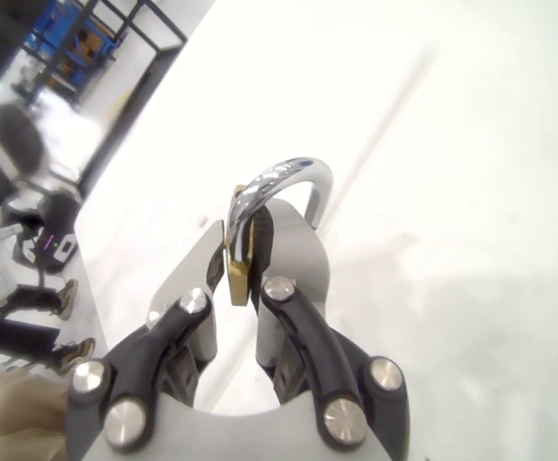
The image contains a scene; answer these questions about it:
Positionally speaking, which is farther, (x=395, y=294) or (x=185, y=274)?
(x=395, y=294)

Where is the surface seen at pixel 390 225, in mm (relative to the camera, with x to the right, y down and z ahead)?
(60, -3, 166)

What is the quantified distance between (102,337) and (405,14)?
1562 millimetres

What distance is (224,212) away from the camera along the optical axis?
0.248 m

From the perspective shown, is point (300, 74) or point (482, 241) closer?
point (482, 241)

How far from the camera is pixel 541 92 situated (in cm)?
14.7

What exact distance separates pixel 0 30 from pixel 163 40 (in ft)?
6.417

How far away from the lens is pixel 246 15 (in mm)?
394

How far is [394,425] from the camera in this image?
6.6 centimetres

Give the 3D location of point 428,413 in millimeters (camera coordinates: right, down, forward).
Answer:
(62, 76, 125)

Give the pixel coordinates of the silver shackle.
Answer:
(280,175)

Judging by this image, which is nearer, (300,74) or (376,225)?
(376,225)

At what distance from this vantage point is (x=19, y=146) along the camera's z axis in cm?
19.5

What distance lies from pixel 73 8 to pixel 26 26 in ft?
1.923

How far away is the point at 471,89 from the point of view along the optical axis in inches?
6.68

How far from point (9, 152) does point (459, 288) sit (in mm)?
305

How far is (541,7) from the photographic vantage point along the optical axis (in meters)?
0.162

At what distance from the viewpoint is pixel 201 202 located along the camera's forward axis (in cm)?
27.5
